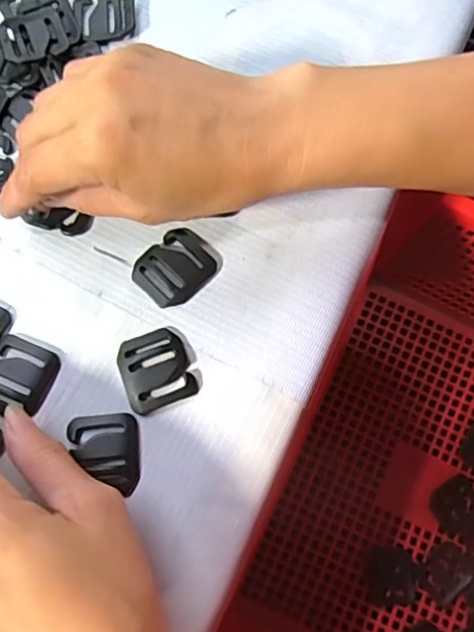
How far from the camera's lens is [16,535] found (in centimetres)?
19.1

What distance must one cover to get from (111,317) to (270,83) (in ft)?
0.41

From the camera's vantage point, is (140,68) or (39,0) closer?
(140,68)

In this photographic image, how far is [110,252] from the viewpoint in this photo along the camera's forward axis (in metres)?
0.28

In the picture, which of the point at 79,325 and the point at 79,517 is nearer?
the point at 79,517

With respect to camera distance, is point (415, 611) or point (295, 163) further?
point (415, 611)

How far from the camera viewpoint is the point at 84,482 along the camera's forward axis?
22.2 cm

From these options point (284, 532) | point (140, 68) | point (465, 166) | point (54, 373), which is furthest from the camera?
point (284, 532)

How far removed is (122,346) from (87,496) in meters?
0.07

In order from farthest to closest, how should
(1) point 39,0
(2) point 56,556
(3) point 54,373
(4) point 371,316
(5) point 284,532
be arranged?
(4) point 371,316, (5) point 284,532, (1) point 39,0, (3) point 54,373, (2) point 56,556

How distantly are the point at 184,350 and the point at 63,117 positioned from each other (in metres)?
0.11

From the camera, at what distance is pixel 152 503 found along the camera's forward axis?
0.816 ft

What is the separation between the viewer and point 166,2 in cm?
32.0

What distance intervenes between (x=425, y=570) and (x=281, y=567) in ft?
0.32

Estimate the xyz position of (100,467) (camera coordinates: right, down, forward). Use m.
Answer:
(-0.060, 0.066, 0.251)

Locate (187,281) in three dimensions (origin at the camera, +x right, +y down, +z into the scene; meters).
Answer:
(-0.024, -0.016, 0.275)

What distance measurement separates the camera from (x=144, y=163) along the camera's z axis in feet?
0.70

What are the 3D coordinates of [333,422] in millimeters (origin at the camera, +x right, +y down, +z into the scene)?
(67, 74, 407)

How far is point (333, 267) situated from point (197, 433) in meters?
0.10

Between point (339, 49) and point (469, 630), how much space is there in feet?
1.21

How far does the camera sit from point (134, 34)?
31.6cm

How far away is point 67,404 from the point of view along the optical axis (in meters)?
0.26

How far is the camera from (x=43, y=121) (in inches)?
9.12
